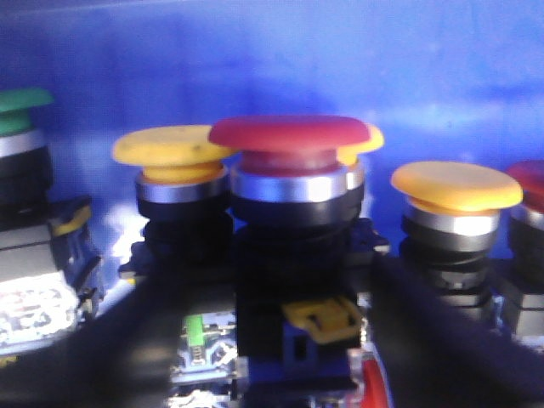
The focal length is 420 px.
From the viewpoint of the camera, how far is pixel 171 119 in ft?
0.430

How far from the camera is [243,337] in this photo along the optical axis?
3.90 inches

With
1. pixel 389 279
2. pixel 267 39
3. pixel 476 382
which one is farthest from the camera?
pixel 267 39

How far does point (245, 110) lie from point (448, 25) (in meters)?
0.067

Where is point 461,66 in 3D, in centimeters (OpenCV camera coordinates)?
(5.9, -3.8, 13.3)

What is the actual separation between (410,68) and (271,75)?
0.044 metres

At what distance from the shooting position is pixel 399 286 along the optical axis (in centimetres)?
9.5

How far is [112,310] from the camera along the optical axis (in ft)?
0.286

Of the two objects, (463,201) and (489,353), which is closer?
(489,353)

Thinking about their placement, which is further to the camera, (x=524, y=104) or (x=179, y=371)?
(x=524, y=104)

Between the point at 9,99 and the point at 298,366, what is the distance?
0.094m

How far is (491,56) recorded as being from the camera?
133mm

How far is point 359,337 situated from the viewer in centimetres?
9.8

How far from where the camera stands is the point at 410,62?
5.20 inches

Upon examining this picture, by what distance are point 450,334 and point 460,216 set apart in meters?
0.049

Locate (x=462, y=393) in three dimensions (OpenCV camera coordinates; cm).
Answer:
(3.3, 3.5, 7.2)

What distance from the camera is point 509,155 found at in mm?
142

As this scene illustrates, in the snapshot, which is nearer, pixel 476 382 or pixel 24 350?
pixel 476 382

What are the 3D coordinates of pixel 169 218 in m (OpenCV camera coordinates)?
(-0.026, 0.008, 0.106)

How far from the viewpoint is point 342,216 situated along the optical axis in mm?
102

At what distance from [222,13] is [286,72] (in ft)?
0.084

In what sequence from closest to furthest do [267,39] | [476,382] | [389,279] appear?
[476,382] < [389,279] < [267,39]

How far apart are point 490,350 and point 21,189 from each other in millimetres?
110
